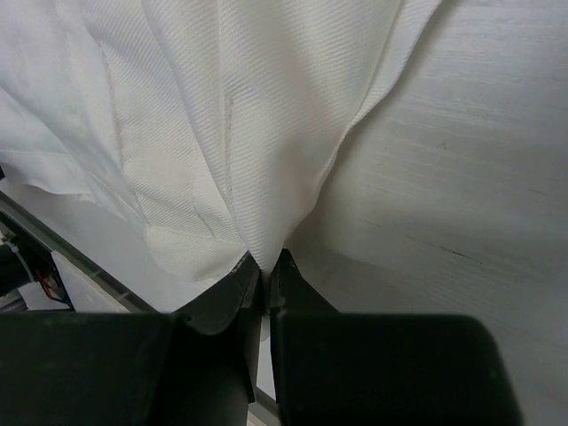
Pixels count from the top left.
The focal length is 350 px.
what is distance of the clothing seen at (222, 106) to the camera
(in millimetres) Leave out the unit.

105

how far away is pixel (406, 69) from the camera in this shot
(in millimetres) Leave out the unit.

94

Depth to pixel (114, 234), please. (in millimetres) Leave out the unit.

281

I'd like to know which is nearer the camera: pixel (64, 208) or pixel (523, 228).

pixel (523, 228)

Depth to pixel (262, 392), please. (in millimetres) Leave out the unit.

245

